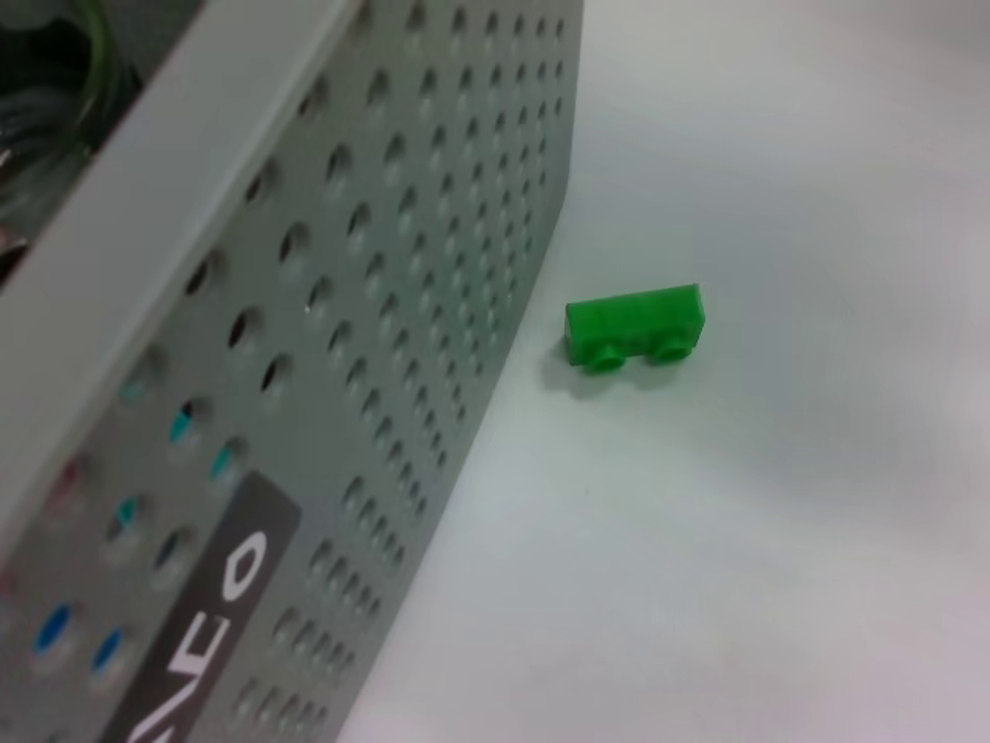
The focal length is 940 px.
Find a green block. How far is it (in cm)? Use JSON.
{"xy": [658, 325], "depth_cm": 21.7}
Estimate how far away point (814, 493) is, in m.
0.214
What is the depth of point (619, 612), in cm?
20.6
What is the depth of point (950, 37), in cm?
26.4
